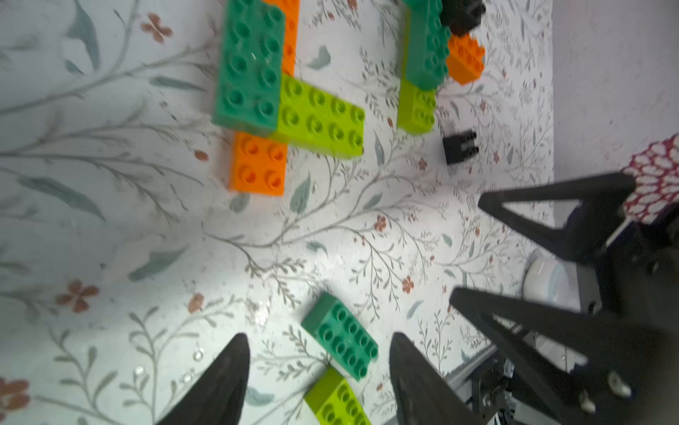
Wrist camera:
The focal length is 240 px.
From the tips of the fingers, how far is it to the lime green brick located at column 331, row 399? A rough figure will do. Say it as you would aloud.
Five inches

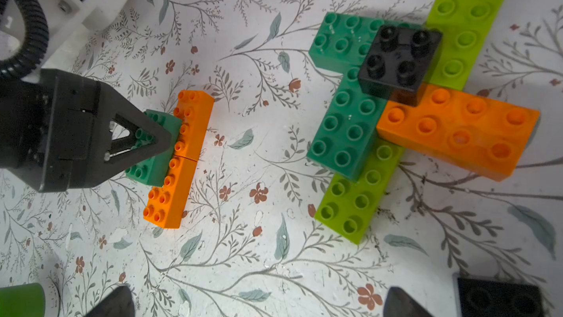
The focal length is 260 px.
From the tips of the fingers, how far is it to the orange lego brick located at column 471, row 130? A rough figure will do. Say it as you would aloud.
Five inches

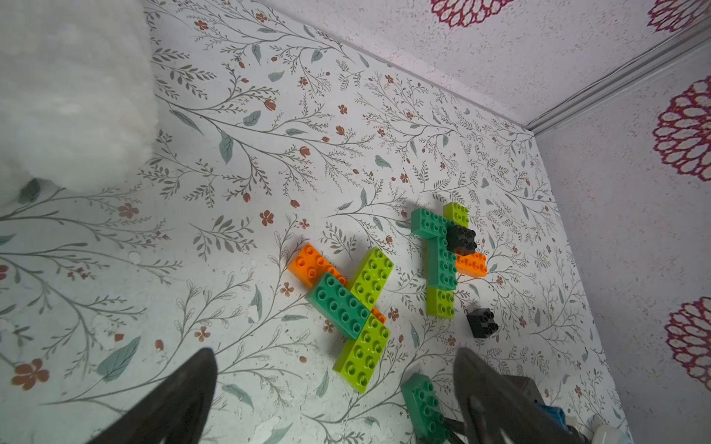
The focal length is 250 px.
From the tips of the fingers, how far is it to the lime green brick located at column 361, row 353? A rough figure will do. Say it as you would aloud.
Seven inches

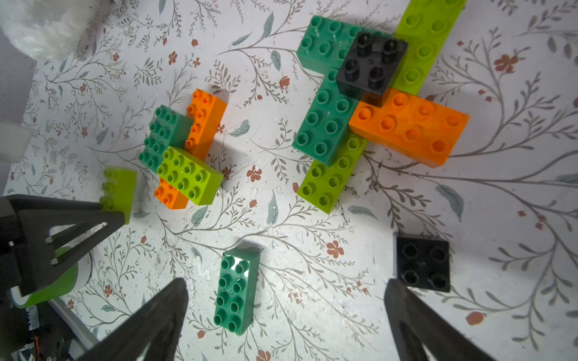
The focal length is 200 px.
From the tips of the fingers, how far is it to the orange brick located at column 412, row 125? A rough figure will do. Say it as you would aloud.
Five inches

